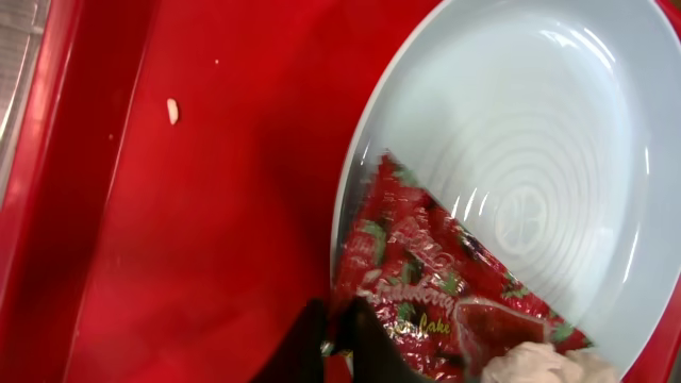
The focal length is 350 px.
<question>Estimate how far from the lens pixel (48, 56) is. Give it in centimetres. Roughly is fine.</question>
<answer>approx. 7 centimetres</answer>
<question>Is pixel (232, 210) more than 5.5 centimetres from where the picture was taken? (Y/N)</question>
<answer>Y</answer>
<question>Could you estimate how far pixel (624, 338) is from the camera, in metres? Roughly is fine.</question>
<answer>approx. 0.16 metres</answer>
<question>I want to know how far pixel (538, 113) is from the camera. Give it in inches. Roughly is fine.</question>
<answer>approx. 6 inches</answer>
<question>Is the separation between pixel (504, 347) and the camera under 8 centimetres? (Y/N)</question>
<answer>N</answer>
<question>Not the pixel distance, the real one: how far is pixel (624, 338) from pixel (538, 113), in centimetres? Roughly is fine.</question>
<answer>approx. 12 centimetres</answer>
